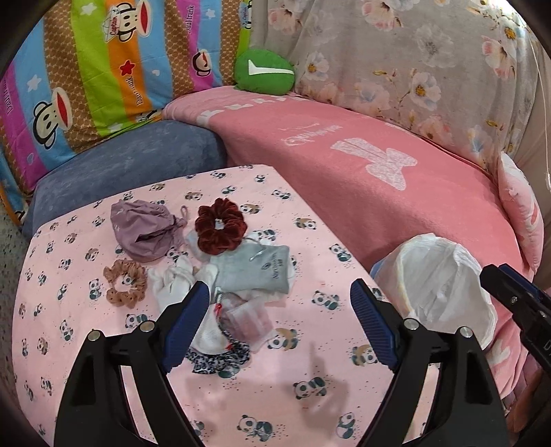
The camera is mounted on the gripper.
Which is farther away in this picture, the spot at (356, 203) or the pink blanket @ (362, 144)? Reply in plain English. the pink blanket @ (362, 144)
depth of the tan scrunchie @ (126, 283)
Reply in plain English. About 0.230 metres.
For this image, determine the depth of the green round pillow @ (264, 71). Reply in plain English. Looks like 0.930 metres.
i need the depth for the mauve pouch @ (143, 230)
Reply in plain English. It's 0.238 metres away.
